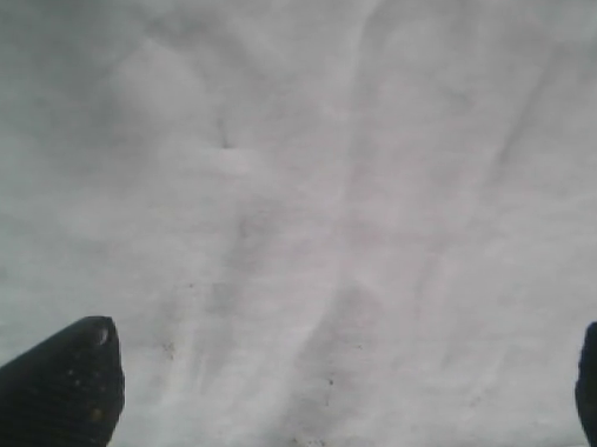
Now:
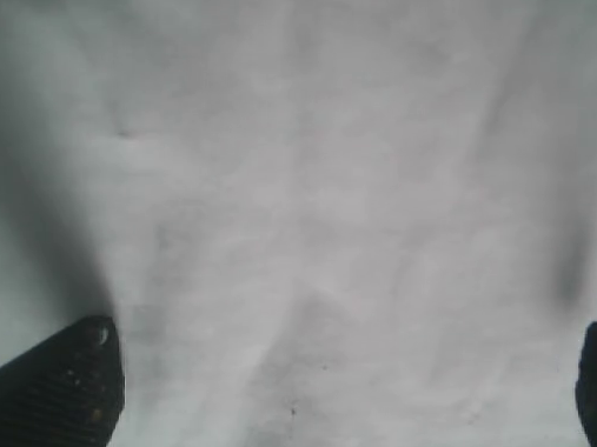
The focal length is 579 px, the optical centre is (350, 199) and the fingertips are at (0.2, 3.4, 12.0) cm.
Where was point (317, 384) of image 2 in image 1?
[352, 360]
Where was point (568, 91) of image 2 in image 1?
[567, 133]
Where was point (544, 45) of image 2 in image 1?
[549, 96]
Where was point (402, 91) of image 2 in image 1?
[437, 125]
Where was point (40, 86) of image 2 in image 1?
[166, 102]
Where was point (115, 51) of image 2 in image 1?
[226, 79]
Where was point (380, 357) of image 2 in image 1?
[405, 341]
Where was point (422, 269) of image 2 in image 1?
[444, 269]
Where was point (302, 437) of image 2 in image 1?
[335, 404]
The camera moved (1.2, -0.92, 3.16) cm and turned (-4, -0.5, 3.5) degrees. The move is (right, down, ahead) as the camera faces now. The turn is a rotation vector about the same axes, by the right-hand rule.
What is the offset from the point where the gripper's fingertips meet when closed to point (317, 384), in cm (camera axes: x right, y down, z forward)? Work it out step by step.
In image 1: (352, 360)
Lens distortion: small
Corrected for the turn = (352, 360) rotated by (4, 0.5, -3.5) degrees = (365, 317)
Parallax in y = 317 − 384 = -67 px
Pixels from centre = 317 − 199 = 118 px
Depth = (focal length × move down − pixels from centre × move ahead) ÷ parallax = (579 × (-0.92) − 118 × 3.16) ÷ (-67) = (-532.68 − 372.88) ÷ (-67) = -905.56 ÷ (-67) = 13.5 cm
Right of the camera = (x − centre x) × depth ÷ focal length = (317 − 350) × 13.5 ÷ 579 = -0.8 cm
Down from the camera = (y − centre y) × depth ÷ focal length = (384 − 199) × 13.5 ÷ 579 = 4.3 cm
Offset = (right, down, depth) − fingertips = (-0.8, 4.3, 13.5) − (0.2, 3.4, 12.0) = (-1.0, 0.9, 1.5) cm
Between the fingers? maybe
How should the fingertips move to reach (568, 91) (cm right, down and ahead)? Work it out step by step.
In image 1: (567, 133)
Lens distortion: small
Corrected for the turn = (567, 133) rotated by (4, 0.5, -3.5) degrees = (570, 78)
Parallax in y = 78 − 91 = -13 px
Pixels from centre = 78 − 199 = -121 px
Depth = (focal length × move down − pixels from centre × move ahead) ÷ parallax = (579 × (-0.92) − (-121) × 3.16) ÷ (-13) = (-532.68 − (-382.36)) ÷ (-13) = -150.32 ÷ (-13) = 11.6 cm
Right of the camera = (x − centre x) × depth ÷ focal length = (568 − 350) × 11.6 ÷ 579 = 4.4 cm
Down from the camera = (y − centre y) × depth ÷ focal length = (91 − 199) × 11.6 ÷ 579 = -2.2 cm
Offset = (right, down, depth) − fingertips = (4.4, -2.2, 11.6) − (0.2, 3.4, 12.0) = (4.2, -5.6, -0.4) cm
Between the fingers? no
